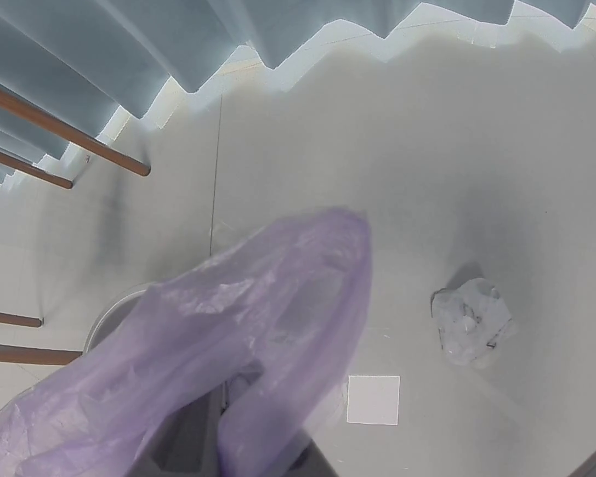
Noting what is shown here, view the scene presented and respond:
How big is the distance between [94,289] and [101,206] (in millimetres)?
218

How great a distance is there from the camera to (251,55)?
554mm

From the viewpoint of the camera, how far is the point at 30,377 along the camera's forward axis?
21.91 inches

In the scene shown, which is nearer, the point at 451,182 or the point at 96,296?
the point at 451,182

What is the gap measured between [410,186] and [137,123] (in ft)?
2.23

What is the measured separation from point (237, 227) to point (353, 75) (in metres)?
0.36

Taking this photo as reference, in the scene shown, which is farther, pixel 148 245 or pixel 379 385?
pixel 148 245

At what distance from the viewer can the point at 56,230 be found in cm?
65.7

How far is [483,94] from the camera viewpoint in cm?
42.5

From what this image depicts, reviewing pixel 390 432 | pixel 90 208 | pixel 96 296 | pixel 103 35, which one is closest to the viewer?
pixel 390 432

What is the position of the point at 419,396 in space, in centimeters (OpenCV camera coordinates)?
(17.6, 21.6, 36.4)

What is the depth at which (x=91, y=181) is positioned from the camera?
0.65 meters

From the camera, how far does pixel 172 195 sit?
554 mm

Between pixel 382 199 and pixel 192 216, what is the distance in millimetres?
349

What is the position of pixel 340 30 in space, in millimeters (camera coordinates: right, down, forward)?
(111, -439, 527)

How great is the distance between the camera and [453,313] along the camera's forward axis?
345 mm

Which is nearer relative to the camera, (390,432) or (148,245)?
(390,432)

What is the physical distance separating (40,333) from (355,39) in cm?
111.4

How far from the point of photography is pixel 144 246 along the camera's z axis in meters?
0.55

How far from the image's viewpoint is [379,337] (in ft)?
1.30

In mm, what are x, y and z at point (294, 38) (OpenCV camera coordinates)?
(8, -389, 482)

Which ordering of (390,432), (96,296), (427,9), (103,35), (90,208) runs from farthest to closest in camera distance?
(90,208)
(96,296)
(427,9)
(103,35)
(390,432)

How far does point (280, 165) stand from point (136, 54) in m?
0.43
